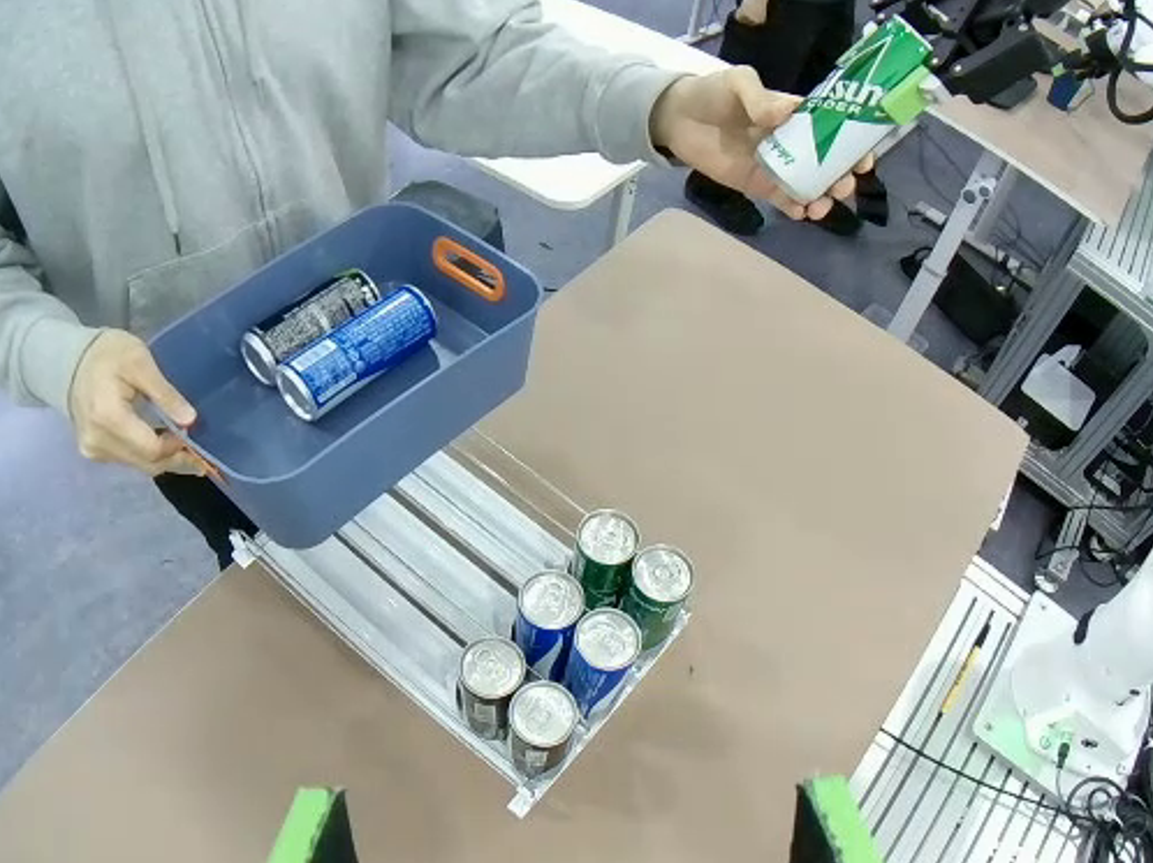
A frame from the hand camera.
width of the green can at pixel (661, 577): 5 cm
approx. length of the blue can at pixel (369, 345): 14 cm
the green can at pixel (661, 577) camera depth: 67 cm
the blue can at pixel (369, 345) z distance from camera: 63 cm
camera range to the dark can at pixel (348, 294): 65 cm
